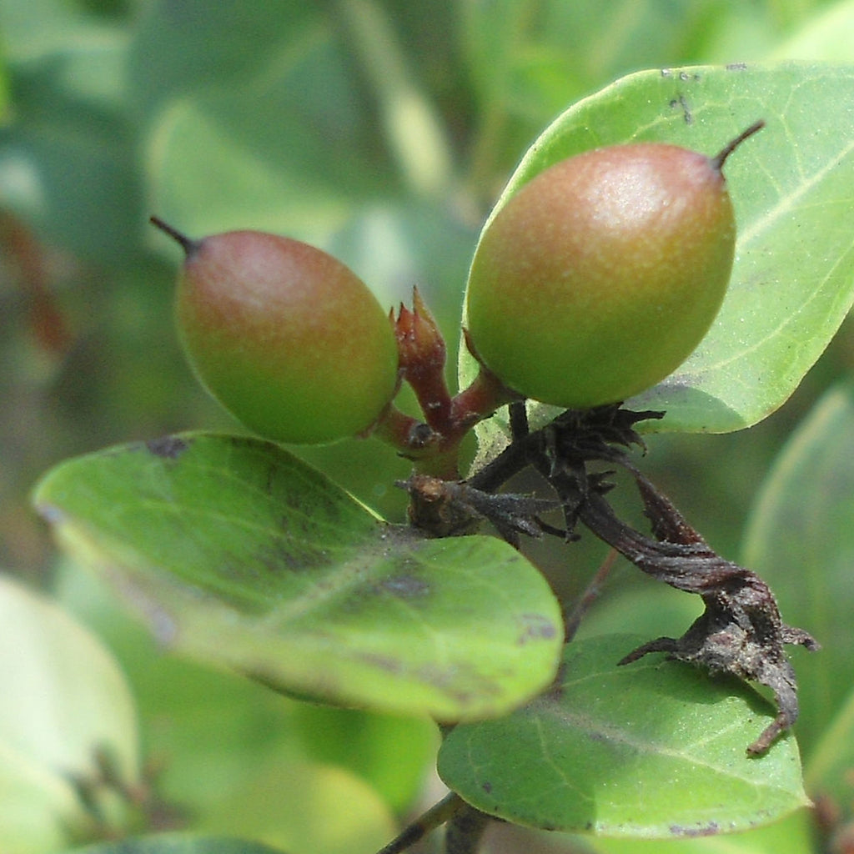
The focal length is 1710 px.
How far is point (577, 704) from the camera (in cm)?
11.3
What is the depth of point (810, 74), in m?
0.124
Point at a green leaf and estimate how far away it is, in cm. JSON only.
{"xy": [304, 580], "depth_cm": 10.0}
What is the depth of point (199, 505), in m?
0.102
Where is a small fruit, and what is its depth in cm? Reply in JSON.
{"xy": [602, 273], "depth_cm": 9.8}
